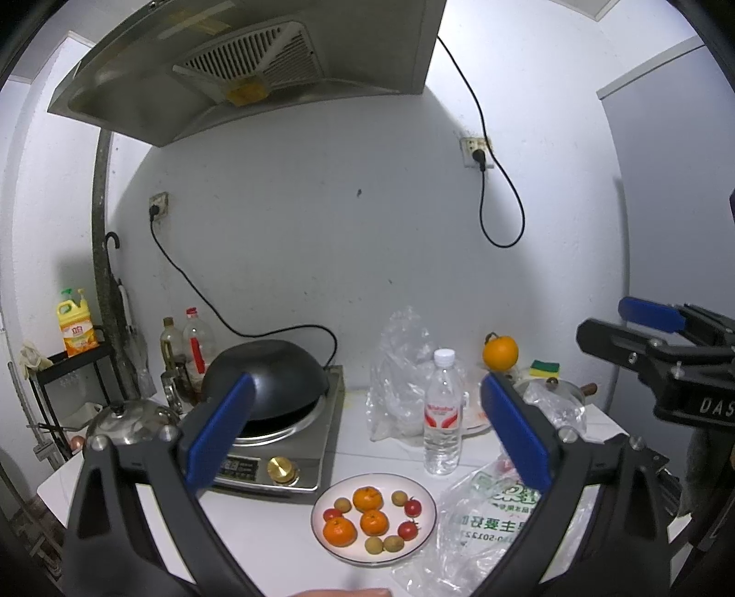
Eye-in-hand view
> Camera-to-induction cooker @ [285, 455] range, in cm? Return JSON.
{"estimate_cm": 39.5}
> Camera-to-green-printed plastic bag @ [496, 519] range, in cm? Return JSON.
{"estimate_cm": 28.1}
> Camera-to-large orange @ [500, 352] range, in cm? Return JSON.
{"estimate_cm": 63.0}
> Camera-to-black wok @ [267, 372] range, in cm? Return JSON.
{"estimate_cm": 52.3}
> Camera-to-point at [300, 208] range, in cm? Return JSON.
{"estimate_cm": 71.4}
> Camera-to-point at [299, 174] range, in cm? Return JSON.
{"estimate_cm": 70.0}
> I'd like to know which is nearer the camera: the point at [486, 330] or the point at [409, 318]. Return JSON.
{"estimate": "point at [409, 318]"}
